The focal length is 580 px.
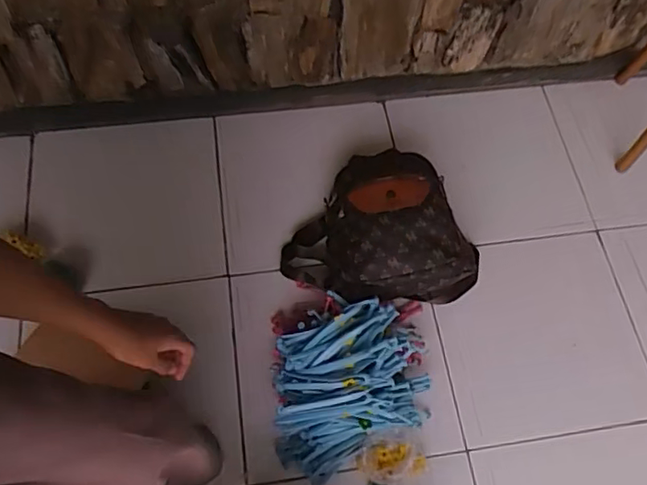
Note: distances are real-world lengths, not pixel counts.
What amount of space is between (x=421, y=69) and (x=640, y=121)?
551 mm

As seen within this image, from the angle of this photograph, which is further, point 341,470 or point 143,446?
point 341,470

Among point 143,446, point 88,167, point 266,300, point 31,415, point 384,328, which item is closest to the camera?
point 31,415

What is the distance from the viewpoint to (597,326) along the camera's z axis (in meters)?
1.138

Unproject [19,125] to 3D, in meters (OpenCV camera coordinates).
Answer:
(-0.614, -0.237, 1.171)

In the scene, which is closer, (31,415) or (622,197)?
(31,415)

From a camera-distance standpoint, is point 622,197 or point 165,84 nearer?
point 165,84

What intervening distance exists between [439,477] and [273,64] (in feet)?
2.775

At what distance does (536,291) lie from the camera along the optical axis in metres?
1.161

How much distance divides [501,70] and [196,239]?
0.812 metres

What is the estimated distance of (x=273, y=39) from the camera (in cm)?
111.1

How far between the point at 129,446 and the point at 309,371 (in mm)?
406

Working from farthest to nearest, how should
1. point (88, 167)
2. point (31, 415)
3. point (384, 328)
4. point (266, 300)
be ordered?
1. point (88, 167)
2. point (266, 300)
3. point (384, 328)
4. point (31, 415)

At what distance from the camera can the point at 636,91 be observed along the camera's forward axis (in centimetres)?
135.5

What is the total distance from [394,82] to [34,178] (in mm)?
808

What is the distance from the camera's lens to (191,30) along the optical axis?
3.479ft

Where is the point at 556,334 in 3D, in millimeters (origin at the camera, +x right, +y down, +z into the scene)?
(462, 182, 1137)

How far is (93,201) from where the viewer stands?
1.303m

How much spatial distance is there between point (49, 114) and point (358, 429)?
0.865 m

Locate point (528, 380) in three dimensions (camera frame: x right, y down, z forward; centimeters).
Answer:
(39.2, 26.3, 109.7)

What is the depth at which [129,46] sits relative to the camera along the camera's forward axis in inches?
42.36

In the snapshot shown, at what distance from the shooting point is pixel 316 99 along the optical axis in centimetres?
126.5

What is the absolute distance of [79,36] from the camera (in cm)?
103.9
